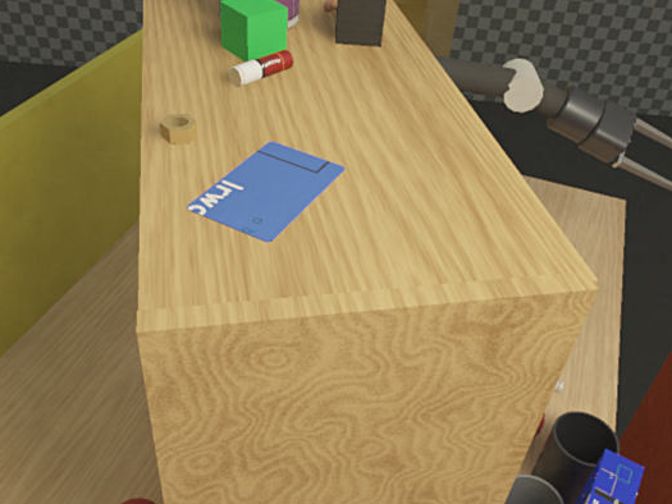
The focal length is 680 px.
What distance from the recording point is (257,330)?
1.019 feet

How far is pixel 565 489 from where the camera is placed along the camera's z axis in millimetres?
819

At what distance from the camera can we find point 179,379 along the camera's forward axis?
1.053ft

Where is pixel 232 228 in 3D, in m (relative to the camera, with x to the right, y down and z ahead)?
(-0.054, -0.012, 0.357)

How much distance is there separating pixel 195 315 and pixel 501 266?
0.156m

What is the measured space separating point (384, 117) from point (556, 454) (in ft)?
1.734

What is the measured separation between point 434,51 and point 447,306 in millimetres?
2068

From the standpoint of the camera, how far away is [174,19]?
565 mm

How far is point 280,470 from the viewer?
0.388 metres

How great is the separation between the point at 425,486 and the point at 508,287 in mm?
165

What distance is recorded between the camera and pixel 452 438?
0.403 meters

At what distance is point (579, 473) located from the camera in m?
0.794

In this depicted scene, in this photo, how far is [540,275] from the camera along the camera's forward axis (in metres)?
0.346

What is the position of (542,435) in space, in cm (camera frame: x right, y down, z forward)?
(28.4, 25.4, 94.3)

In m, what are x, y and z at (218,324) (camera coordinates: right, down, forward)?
(-0.053, 0.032, 0.303)

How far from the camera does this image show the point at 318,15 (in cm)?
59.5
